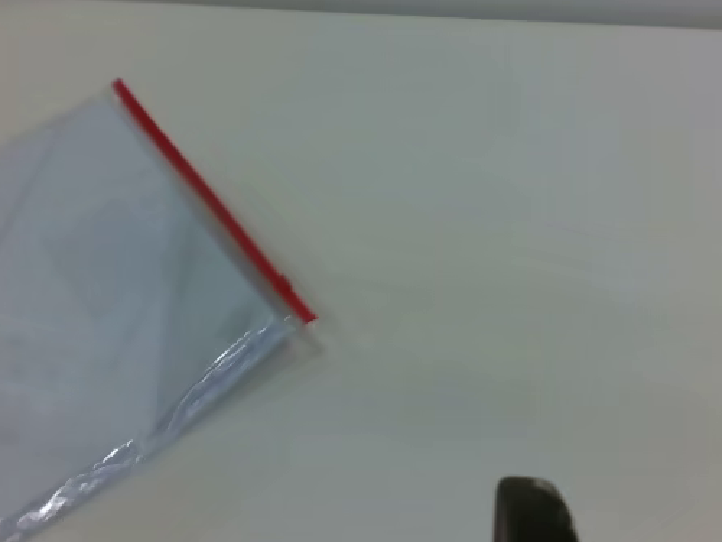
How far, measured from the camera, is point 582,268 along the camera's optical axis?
0.582 m

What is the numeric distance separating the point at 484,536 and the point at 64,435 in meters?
0.266

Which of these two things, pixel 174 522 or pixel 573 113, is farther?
pixel 573 113

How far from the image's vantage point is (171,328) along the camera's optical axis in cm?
58.5

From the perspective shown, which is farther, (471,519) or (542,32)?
(542,32)

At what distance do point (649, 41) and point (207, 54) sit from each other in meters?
0.353

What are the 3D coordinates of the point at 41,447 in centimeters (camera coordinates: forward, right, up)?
(54.6, -20.1, -11.1)

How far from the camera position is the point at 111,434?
0.545 meters

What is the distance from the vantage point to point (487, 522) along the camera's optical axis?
0.493 m

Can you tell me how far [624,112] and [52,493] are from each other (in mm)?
473

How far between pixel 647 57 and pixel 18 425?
526mm

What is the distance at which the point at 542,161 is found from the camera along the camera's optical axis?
2.093ft

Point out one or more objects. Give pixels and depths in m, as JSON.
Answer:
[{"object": "bag", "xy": [70, 320], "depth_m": 0.597}]

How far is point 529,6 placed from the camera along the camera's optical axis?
29.31 inches

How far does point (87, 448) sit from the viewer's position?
0.542 meters

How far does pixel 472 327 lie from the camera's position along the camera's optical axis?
0.565 metres

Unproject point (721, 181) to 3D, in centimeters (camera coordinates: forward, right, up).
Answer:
(61.2, 24.4, 6.1)

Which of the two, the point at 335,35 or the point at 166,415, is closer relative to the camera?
the point at 166,415
